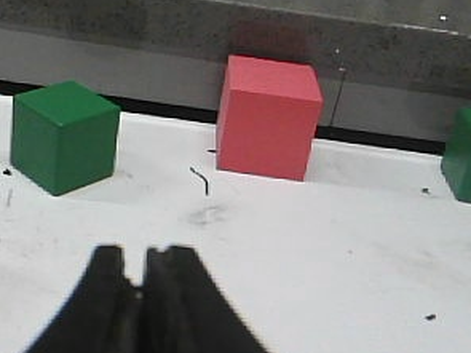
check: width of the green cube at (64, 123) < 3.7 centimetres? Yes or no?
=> no
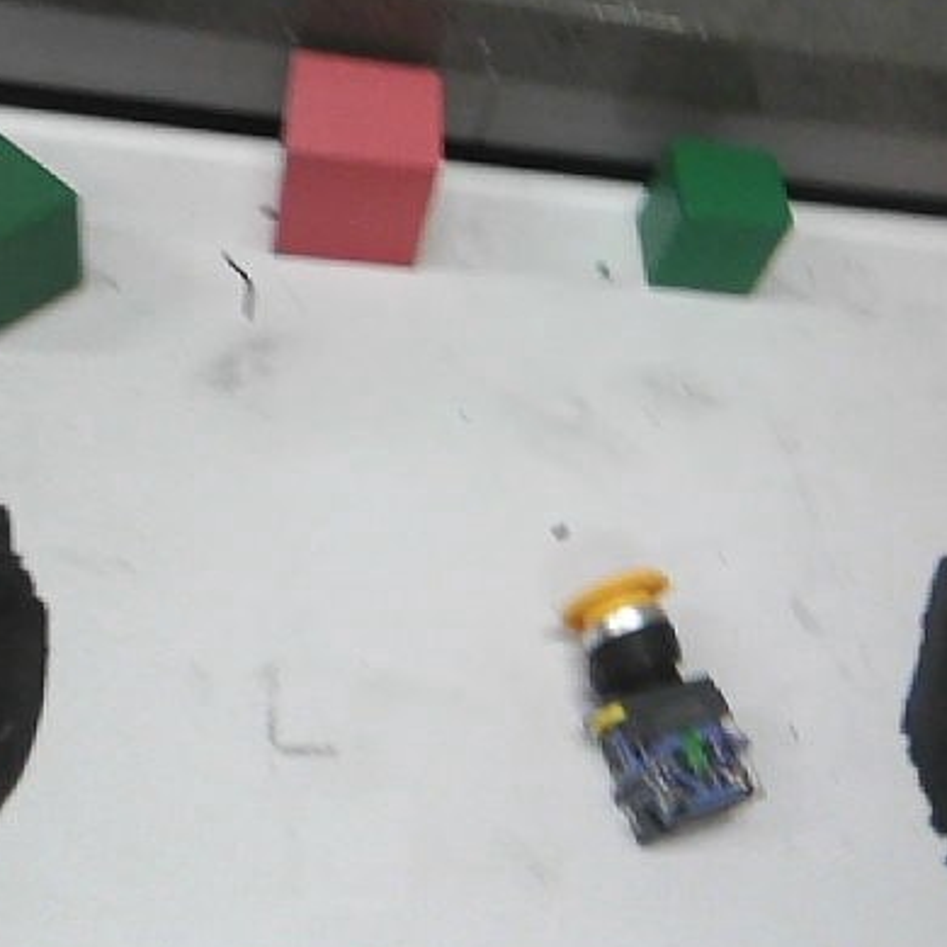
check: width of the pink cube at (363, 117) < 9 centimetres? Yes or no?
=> yes
